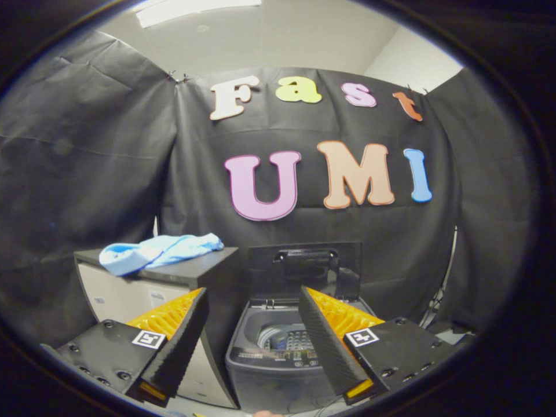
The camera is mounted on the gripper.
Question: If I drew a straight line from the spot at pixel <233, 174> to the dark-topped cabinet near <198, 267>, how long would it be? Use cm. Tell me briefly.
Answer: 52.6 centimeters or so.

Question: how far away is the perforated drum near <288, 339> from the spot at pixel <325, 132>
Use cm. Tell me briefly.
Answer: Approximately 81.9 centimeters.

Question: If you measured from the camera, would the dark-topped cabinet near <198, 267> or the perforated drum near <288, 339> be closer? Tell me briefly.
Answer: The dark-topped cabinet, by the look of it.

